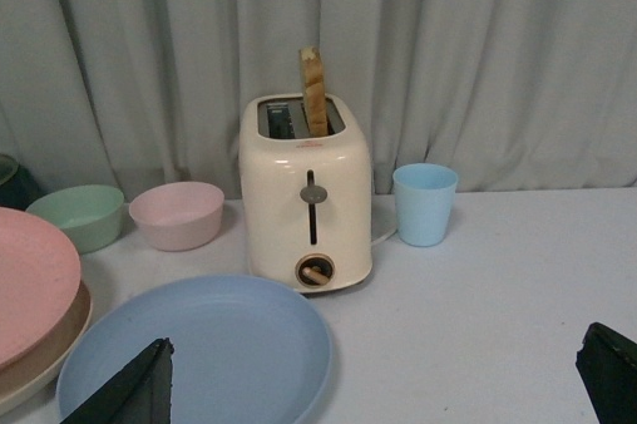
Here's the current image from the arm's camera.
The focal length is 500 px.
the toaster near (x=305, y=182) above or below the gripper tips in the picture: above
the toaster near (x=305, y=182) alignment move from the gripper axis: left 0.019 metres and down 0.124 metres
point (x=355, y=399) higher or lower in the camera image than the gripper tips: lower
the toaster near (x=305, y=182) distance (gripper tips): 0.367 metres
